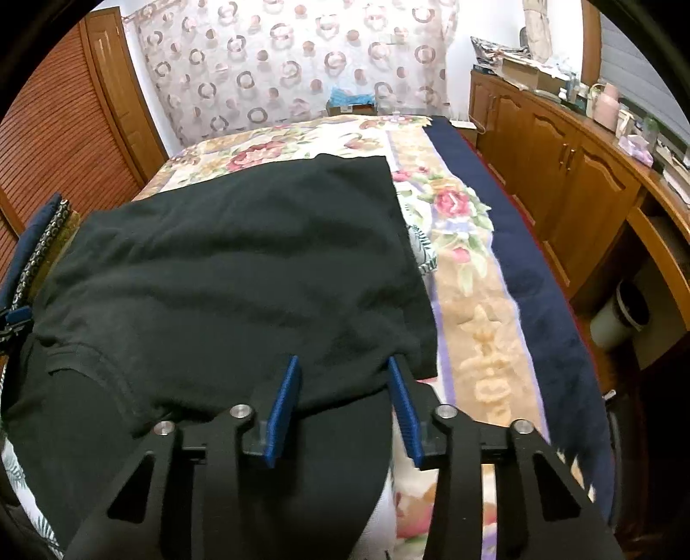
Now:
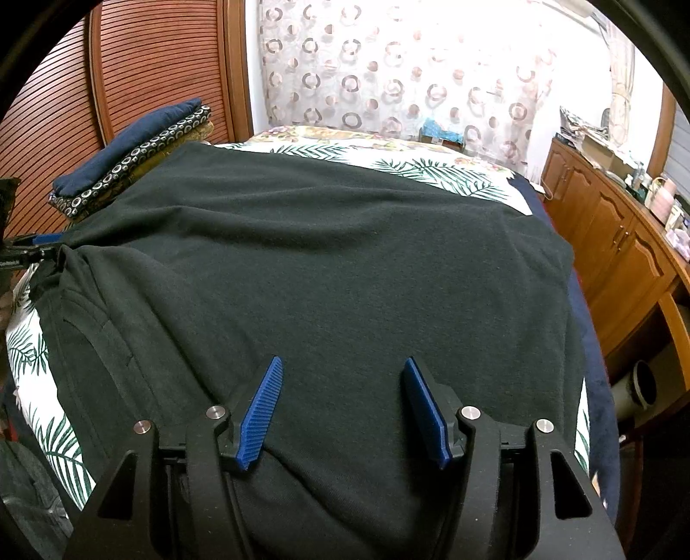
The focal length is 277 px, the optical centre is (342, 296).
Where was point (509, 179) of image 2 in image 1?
[426, 127]
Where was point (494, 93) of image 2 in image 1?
[395, 42]
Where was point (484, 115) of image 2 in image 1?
[391, 67]
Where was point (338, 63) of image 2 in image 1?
[228, 64]
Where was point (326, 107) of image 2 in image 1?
[229, 111]
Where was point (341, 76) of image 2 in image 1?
[235, 76]
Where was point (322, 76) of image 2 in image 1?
[217, 82]
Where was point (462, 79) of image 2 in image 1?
[358, 39]
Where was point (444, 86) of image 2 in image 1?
[341, 51]
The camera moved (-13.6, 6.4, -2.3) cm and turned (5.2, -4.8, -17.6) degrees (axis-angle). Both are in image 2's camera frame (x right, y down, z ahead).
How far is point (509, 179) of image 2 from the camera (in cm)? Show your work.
In image 1: (426, 127)
Lens distortion: too large to triangulate
Depth by eye ≈ 100.4 cm
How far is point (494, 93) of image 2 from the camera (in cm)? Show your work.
In image 1: (395, 42)
Lens distortion: too large to triangulate
Depth by eye ≈ 122.7 cm
